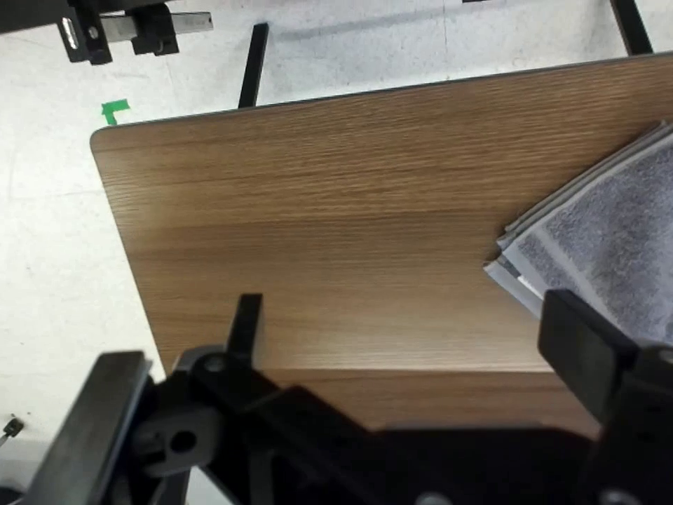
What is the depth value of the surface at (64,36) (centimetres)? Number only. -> 34.2
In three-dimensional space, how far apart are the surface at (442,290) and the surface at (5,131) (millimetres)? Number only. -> 1332
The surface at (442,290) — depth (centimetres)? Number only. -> 50.5
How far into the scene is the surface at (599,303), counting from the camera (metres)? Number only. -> 0.460
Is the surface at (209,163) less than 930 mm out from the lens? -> yep
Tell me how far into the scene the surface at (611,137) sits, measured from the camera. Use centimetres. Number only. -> 42.0
